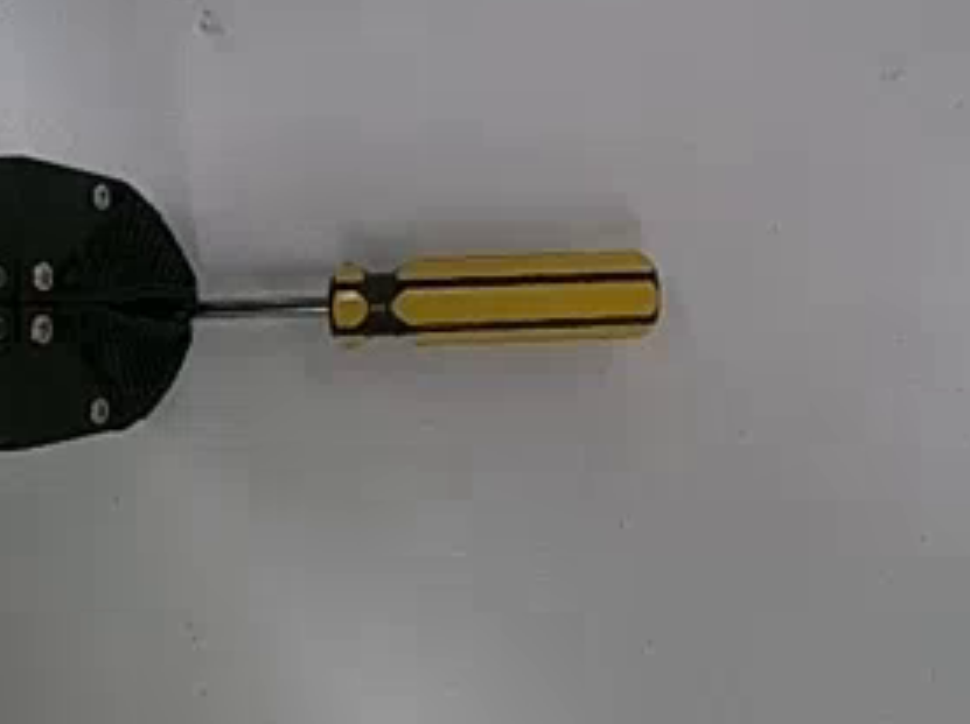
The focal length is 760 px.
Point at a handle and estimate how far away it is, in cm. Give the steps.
Location: (513, 299)
Edges: (330, 305), (659, 294)
Apparent size = √((659 − 330)² + (305 − 294)²) = 329 px
Actual size ≈ 7.5 cm
Depth = focal length × actual size ÷ apparent size = 760 × 7.5 ÷ 329 = 17.3 cm
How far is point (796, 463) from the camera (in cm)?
20.2
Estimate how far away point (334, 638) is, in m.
0.20
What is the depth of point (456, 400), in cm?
19.8
